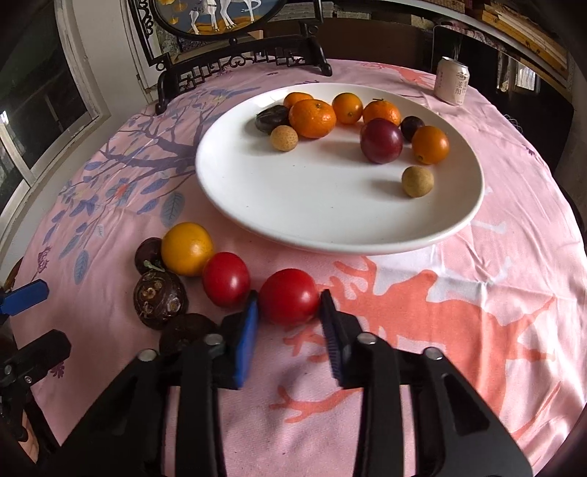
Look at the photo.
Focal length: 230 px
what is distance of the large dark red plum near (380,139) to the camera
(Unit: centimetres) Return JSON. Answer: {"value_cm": 15.9}
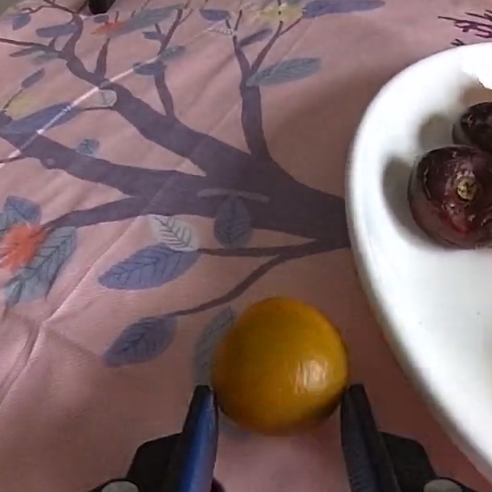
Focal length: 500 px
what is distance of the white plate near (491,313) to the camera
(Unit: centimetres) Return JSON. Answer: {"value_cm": 15.2}
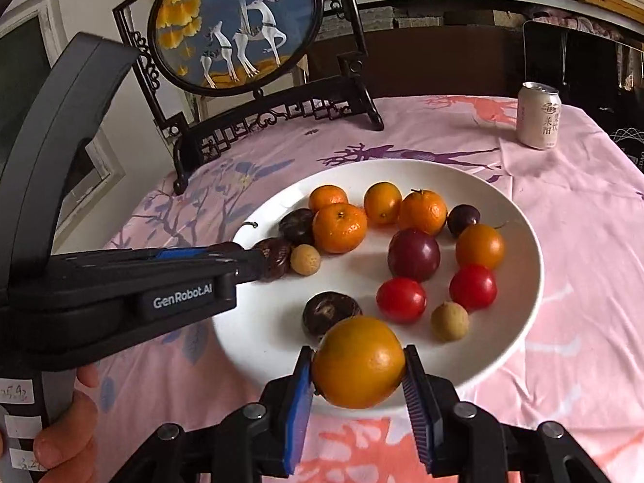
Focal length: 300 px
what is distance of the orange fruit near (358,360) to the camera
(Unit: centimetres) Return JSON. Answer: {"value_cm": 10.5}
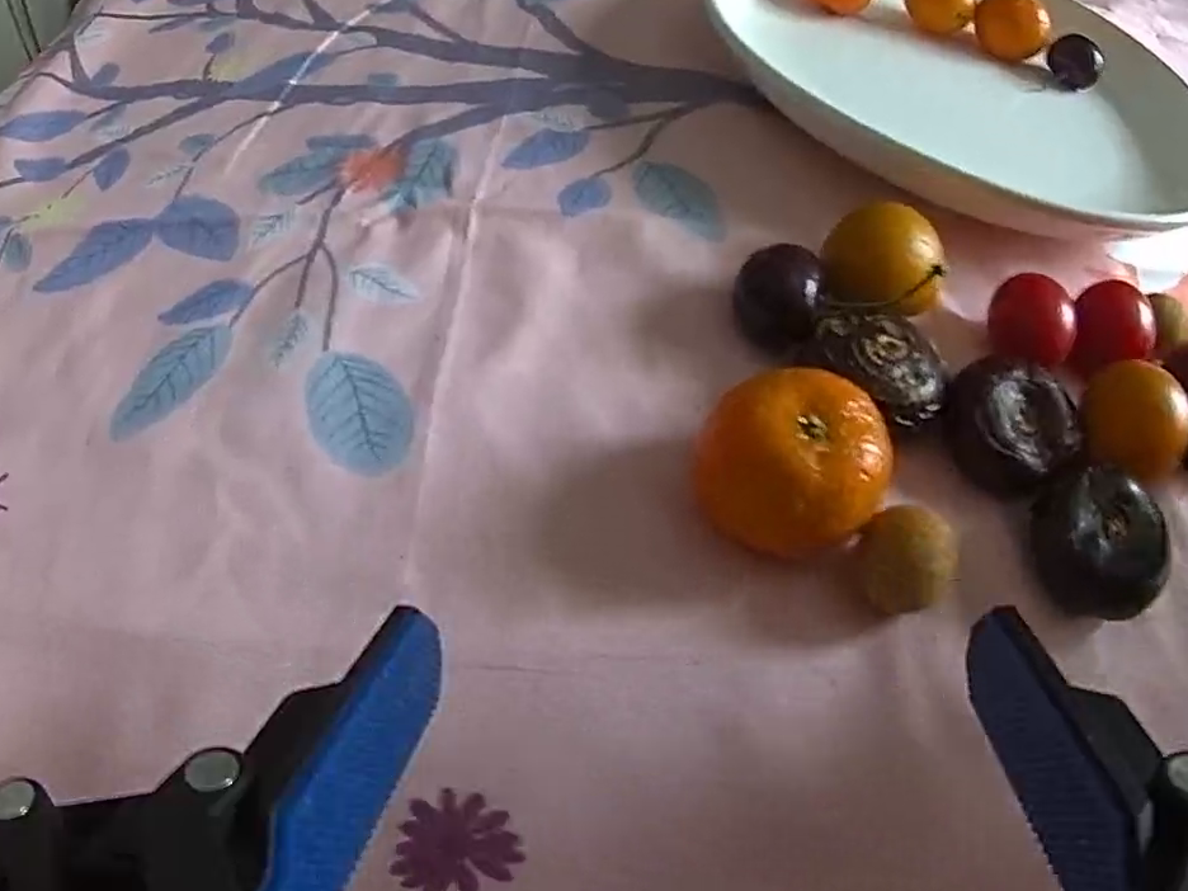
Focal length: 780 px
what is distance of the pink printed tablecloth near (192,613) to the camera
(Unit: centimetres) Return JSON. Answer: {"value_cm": 15.1}
